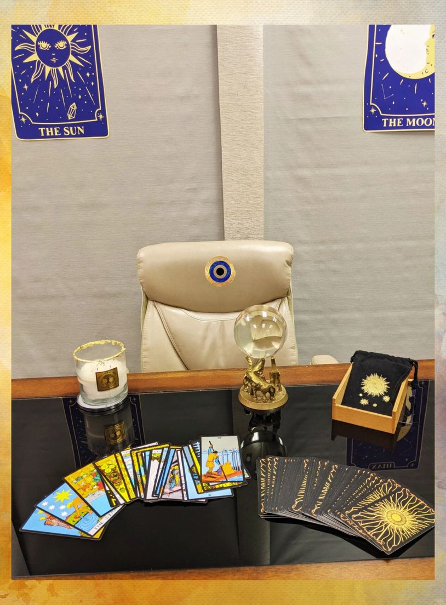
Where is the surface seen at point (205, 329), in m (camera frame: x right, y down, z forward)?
(-0.07, 0.11, 1.73)

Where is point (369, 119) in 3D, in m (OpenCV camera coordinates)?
(0.76, -0.95, 2.22)

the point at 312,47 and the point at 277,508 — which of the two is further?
the point at 312,47

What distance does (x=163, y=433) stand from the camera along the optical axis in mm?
1092

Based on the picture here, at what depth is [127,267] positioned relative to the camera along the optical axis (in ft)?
7.69

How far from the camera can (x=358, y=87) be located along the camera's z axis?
218cm

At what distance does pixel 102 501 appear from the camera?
0.86 meters

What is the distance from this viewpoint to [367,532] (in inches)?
30.5

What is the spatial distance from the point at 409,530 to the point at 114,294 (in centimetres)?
189

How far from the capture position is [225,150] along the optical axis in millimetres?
2186

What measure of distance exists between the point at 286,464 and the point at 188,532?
0.26m

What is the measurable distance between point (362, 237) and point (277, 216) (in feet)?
1.62

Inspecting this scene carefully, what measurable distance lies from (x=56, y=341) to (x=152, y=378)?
1243mm

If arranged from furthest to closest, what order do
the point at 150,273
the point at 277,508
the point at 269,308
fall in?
the point at 150,273
the point at 269,308
the point at 277,508

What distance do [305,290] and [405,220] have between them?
2.18 ft

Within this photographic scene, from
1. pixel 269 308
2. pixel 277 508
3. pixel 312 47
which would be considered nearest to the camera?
pixel 277 508

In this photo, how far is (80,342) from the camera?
2.42m

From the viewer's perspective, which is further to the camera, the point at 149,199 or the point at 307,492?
the point at 149,199

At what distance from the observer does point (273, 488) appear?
2.88 feet

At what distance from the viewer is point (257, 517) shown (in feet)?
2.71

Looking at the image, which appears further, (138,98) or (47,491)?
(138,98)

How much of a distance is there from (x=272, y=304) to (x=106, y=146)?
1233mm

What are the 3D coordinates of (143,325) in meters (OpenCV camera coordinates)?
(-0.32, 0.09, 1.72)
